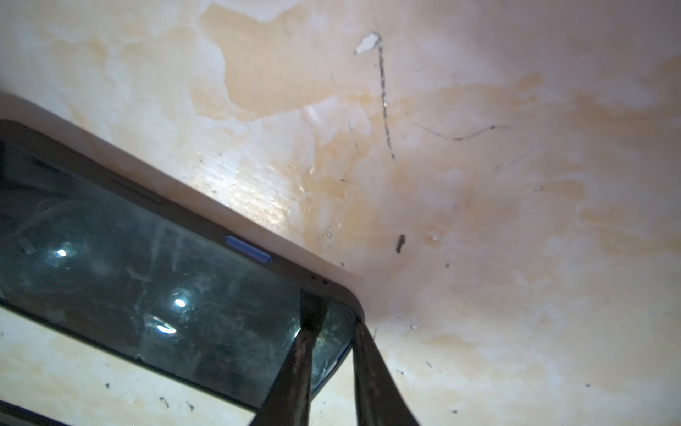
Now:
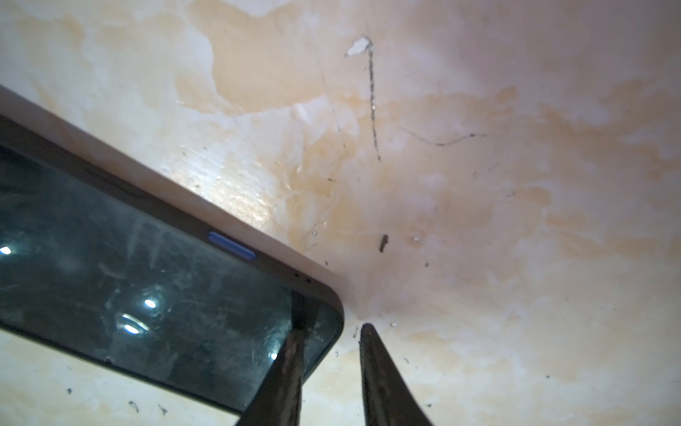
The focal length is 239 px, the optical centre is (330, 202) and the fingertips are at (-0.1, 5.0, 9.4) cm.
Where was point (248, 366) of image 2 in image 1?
[268, 367]
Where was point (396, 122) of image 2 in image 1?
[409, 118]
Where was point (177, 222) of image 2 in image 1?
[196, 227]
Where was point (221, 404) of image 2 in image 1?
[242, 403]
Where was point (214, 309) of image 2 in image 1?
[233, 311]
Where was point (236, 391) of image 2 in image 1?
[256, 390]
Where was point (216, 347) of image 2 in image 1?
[237, 347]
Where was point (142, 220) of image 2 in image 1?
[163, 225]
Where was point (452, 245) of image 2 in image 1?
[474, 244]
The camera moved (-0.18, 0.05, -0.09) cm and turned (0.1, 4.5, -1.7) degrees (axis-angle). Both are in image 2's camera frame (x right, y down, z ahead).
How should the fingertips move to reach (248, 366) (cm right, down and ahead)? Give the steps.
Match in image 1: (268, 367)
Lens distortion: small
Without the rotation = (268, 367) rotated by (-0.1, -4.5, 1.7) degrees = (242, 369)
Shift in x = 242 - 248 = -6 px, too small to triangulate
Depth ~ 10.2 cm
Right of the camera ~ -3.5 cm
Down from the camera ~ 6.6 cm
Offset = (right, down, depth) - fingertips = (-3.5, 6.6, 10.2) - (-0.1, 5.0, 9.4) = (-3.4, 1.6, 0.8) cm
If I closed now, would that point be between the fingertips? maybe
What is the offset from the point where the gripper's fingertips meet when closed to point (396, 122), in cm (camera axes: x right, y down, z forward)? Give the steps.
Match in image 1: (409, 118)
Lens distortion: small
Without the rotation = (409, 118) rotated by (-0.1, -4.5, 1.7) degrees = (391, 122)
Shift in x = 391 - 396 = -5 px, too small to triangulate
Depth ~ 7.8 cm
Right of the camera = (x - centre x) * depth / focal length = (396 - 330) * 7.8 / 239 = 2.2 cm
Down from the camera = (y - centre y) * depth / focal length = (122 - 202) * 7.8 / 239 = -2.6 cm
Offset = (right, down, depth) - fingertips = (2.2, -2.6, 7.8) - (-0.1, 5.0, 9.4) = (2.3, -7.6, -1.6) cm
If I closed now, would that point be between the fingertips? no
